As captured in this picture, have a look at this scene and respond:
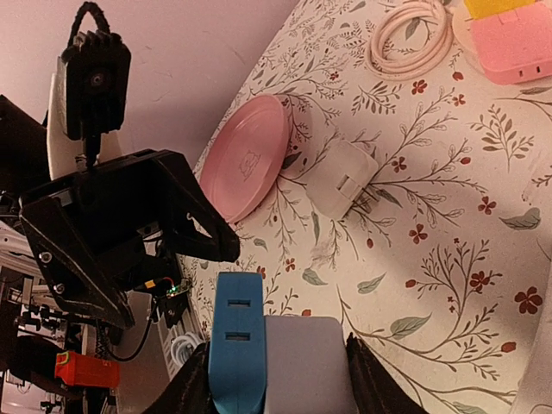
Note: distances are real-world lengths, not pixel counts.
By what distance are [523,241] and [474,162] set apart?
6.7cm

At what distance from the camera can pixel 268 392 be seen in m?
0.07

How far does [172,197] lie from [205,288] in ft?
0.86

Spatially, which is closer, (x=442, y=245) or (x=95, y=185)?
(x=95, y=185)

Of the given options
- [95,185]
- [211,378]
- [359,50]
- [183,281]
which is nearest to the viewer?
[211,378]

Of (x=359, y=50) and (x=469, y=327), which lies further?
(x=359, y=50)

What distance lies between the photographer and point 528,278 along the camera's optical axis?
0.414 ft

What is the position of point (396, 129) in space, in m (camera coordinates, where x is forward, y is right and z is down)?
(0.240, 0.105, -0.067)

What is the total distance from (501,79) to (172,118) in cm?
58.7

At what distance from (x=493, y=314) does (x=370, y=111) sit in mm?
211

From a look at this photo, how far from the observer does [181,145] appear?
621 millimetres

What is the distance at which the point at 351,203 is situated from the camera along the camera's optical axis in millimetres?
238

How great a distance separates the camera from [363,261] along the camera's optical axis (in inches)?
8.84

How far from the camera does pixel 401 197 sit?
0.22m

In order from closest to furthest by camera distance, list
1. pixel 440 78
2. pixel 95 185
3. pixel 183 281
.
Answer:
1. pixel 95 185
2. pixel 440 78
3. pixel 183 281

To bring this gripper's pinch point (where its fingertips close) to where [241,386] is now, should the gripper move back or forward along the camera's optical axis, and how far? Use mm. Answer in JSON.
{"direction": "back", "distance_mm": 23}

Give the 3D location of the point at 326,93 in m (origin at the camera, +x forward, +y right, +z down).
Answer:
(0.334, 0.059, -0.135)

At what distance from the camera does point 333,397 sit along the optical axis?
7.0 cm

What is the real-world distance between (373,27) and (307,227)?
0.851 ft

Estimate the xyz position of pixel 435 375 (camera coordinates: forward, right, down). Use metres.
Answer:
(0.148, 0.101, 0.109)

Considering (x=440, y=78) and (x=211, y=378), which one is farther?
(x=440, y=78)

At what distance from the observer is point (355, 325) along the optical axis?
0.21 metres

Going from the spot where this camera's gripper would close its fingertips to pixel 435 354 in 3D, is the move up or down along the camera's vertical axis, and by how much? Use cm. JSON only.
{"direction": "down", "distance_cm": 4.3}

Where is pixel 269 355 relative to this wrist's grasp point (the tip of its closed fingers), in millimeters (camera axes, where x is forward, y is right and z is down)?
(-14, -4, -8)

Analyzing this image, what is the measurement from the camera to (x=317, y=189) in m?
0.27

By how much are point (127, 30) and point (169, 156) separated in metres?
0.48

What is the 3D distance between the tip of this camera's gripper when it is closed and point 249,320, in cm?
2.0
